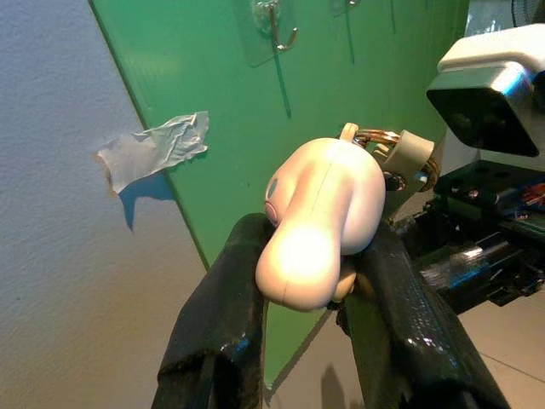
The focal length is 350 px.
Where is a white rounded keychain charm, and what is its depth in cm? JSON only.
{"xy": [324, 222], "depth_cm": 6.9}
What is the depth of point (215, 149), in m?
0.23
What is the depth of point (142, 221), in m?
0.21
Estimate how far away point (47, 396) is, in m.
0.20
